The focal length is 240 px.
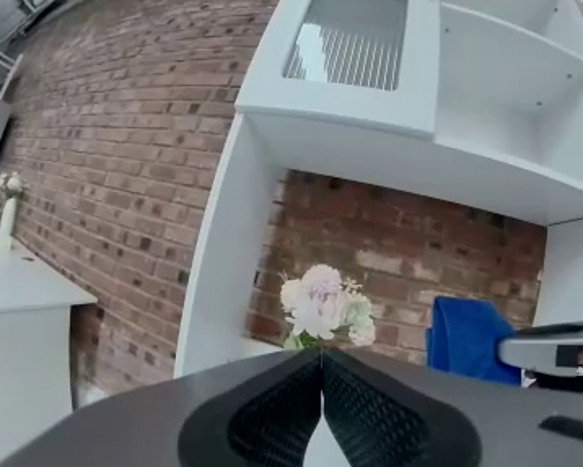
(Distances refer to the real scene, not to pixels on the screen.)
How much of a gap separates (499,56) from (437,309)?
1.886 ft

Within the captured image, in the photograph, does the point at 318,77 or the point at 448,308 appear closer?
the point at 448,308

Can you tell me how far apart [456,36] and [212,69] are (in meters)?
0.763

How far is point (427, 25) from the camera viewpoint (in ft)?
0.973

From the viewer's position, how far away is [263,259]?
654mm

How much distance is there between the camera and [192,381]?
0.080m

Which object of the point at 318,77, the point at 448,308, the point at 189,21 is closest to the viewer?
the point at 448,308

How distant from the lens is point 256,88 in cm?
34.9

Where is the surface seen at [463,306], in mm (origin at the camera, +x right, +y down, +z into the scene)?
(174, 78, 213)

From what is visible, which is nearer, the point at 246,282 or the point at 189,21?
the point at 246,282

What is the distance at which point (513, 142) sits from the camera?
47.1 cm

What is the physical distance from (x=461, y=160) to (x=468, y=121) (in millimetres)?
321

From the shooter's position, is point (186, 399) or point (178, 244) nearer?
point (186, 399)

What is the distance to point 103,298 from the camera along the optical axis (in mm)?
767

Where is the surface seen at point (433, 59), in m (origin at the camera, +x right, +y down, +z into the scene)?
(0.213, -0.269, 0.290)

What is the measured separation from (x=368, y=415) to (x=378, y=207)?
0.580 m

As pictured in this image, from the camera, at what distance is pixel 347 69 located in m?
0.327

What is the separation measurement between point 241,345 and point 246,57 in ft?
2.910

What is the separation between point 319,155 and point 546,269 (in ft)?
1.973

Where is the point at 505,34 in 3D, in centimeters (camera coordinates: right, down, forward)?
(42.1, -40.3, 29.9)

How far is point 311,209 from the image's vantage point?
638mm

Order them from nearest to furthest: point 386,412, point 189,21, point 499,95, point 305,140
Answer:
point 386,412, point 305,140, point 499,95, point 189,21

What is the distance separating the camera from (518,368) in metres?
0.160
